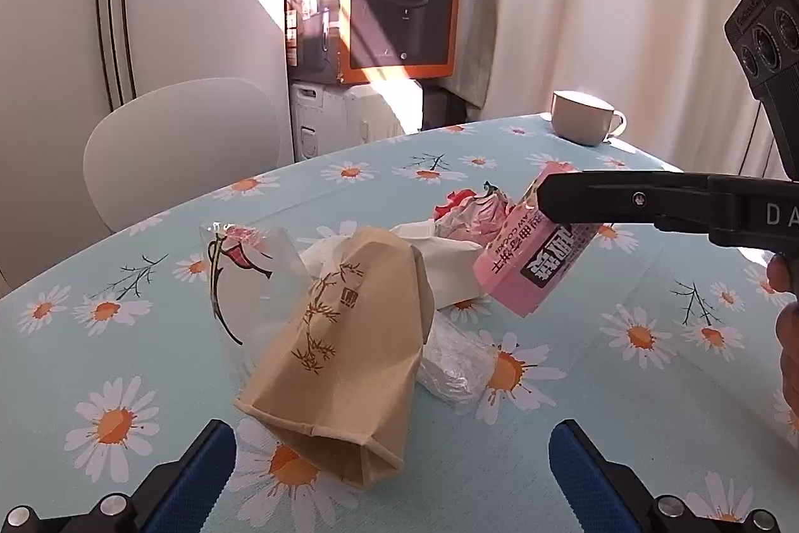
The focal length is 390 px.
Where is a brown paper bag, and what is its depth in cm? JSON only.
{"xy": [329, 387], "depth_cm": 12.1}
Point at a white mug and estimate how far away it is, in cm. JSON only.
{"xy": [582, 118], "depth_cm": 46.6}
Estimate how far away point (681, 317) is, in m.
0.223
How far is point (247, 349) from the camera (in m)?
0.161
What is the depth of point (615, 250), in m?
0.281
